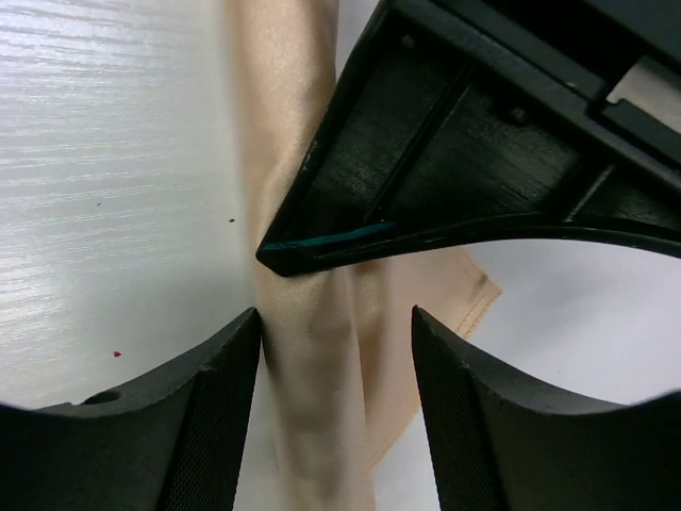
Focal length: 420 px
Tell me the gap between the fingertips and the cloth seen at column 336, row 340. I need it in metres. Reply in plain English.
Approximately 0.009 meters.

